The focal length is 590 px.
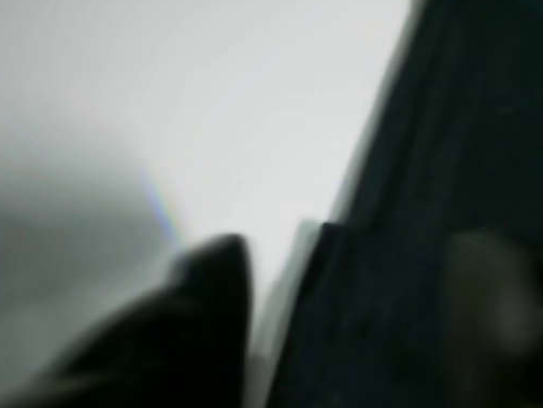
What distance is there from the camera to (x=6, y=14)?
228 mm

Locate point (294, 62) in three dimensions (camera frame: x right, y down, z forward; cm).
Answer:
(0.9, -5.0, 22.0)

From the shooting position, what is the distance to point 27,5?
0.752ft

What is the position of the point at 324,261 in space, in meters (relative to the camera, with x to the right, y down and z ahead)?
(0.018, 0.019, 0.192)

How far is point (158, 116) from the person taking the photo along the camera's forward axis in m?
0.215

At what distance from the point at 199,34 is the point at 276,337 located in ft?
0.371

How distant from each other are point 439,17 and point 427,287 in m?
0.104

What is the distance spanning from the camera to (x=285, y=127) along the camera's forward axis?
0.696ft

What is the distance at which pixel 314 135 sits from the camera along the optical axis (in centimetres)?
21.1

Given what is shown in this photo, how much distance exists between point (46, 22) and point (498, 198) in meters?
0.170

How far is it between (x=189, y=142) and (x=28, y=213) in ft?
0.187

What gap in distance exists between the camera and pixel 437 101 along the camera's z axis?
0.690 ft

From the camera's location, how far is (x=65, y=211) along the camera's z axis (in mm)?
206

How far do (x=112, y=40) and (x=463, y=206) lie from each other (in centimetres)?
13.7

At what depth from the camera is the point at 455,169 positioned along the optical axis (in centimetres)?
20.1

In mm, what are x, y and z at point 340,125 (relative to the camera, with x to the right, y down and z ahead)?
(25, -27, 212)

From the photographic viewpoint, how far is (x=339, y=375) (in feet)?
0.586

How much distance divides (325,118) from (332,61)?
2.3 cm
